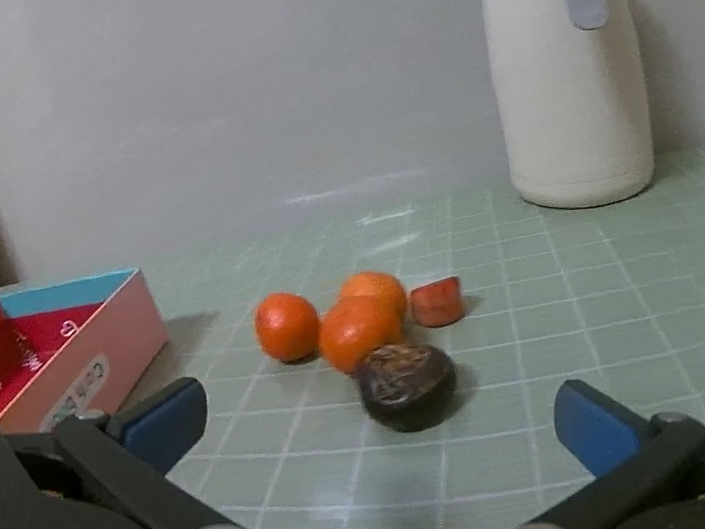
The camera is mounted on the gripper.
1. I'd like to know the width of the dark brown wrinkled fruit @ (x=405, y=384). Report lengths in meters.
Approx. 0.042 m
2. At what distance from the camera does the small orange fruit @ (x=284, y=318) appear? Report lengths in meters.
Approx. 0.294 m
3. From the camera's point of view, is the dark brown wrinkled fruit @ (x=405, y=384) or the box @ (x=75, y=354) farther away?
The box
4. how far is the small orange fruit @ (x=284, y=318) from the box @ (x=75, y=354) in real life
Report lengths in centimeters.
Approx. 12.3 cm
